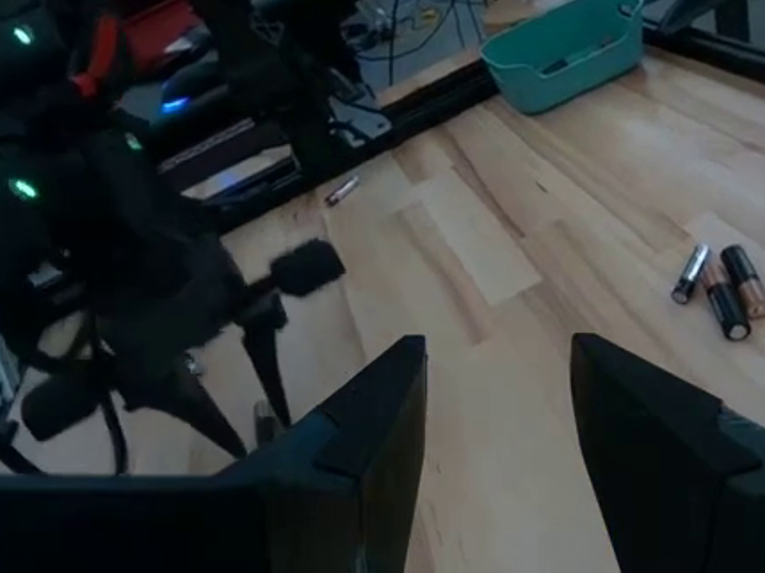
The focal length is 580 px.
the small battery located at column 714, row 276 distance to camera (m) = 0.335
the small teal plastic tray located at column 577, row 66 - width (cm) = 15.0
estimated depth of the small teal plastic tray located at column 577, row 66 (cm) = 55.4
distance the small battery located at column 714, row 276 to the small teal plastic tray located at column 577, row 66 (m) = 0.293
